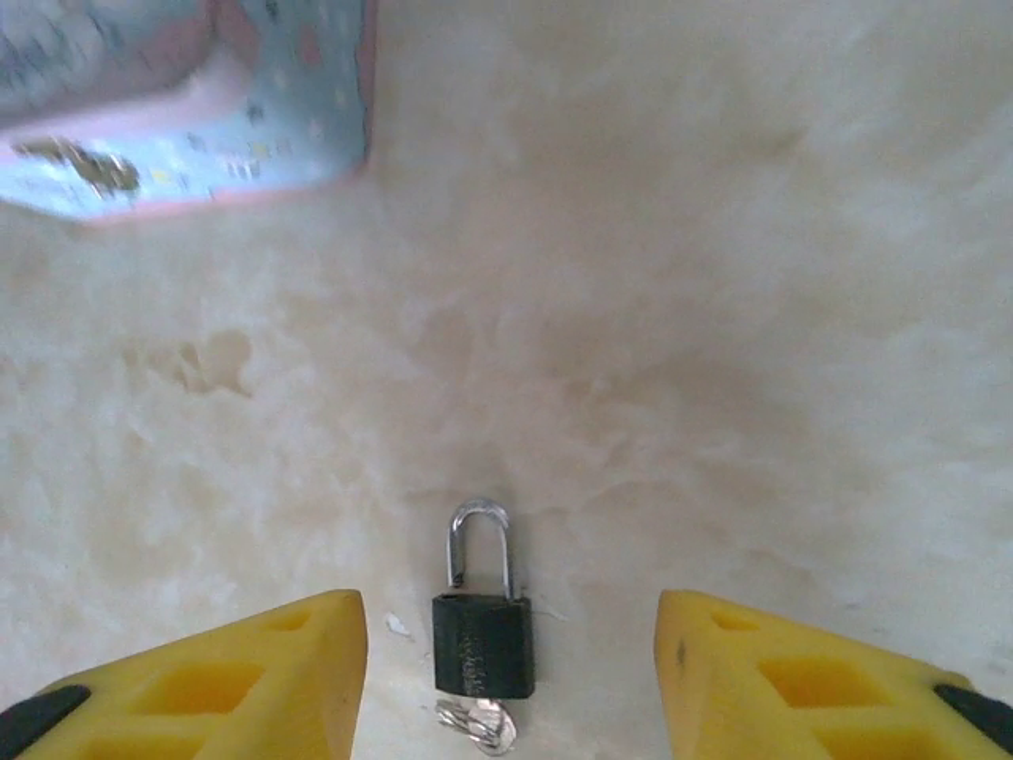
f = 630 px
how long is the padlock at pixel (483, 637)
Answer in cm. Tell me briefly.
Around 5.9 cm, longest side.
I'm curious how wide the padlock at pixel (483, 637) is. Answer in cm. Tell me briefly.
I'd estimate 2.8 cm.
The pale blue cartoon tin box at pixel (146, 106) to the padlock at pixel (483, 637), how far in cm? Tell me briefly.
It's about 18.0 cm.
